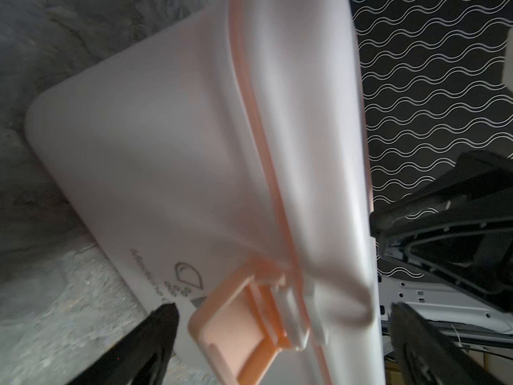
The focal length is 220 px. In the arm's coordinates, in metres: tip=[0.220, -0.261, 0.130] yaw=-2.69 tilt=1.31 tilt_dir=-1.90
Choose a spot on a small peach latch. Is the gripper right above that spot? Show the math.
Small peach latch: at (237, 333)
Where the gripper would land: (264, 315)
Gap right in the picture ≈ -0.010 m
Gap up in the picture ≈ -0.005 m
Picture right, in the arm's axes = (cos(yaw), sin(yaw)) = (cos(-2.69), sin(-2.69)) = (-0.900, -0.436)
Picture up, in the arm's axes = (-sin(yaw), cos(yaw)) = (0.436, -0.900)
Move = gap right × picture right + gap up × picture up = -0.010 × (-0.900, -0.436) + (-0.005) × (0.436, -0.900) = (0.007, 0.009) m
New position = tip + move = (0.220, -0.261) + (0.007, 0.009) = (0.227, -0.252) m
Distance to move = √(0.007² + 0.009²) = 0.011 m
Lined up (within 0.02 m)? 0.011 < 0.02, so yes
